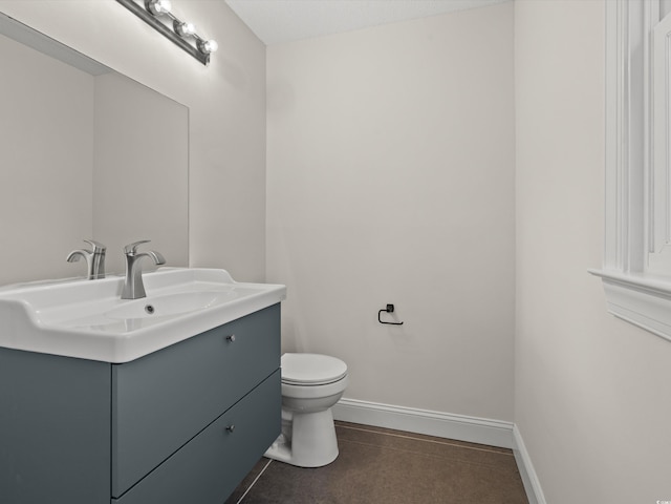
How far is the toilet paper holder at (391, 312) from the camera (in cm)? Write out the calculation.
Edge pixels: (378, 321), (403, 321)
Actual span: about 15.3 cm
Apparent span = 403 - 378 = 25 px
Focal length: about 370 px
Depth = focal length * actual span / apparent span = 370 * 15.3 / 25 = 226.4 cm
